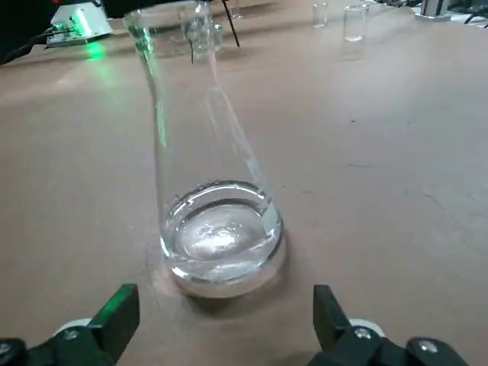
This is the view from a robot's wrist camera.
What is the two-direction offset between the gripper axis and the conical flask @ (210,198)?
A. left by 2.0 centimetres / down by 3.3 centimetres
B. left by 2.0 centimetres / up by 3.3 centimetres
B. left by 2.0 centimetres / up by 3.3 centimetres
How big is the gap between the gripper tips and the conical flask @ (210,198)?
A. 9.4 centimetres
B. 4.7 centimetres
A. 9.4 centimetres
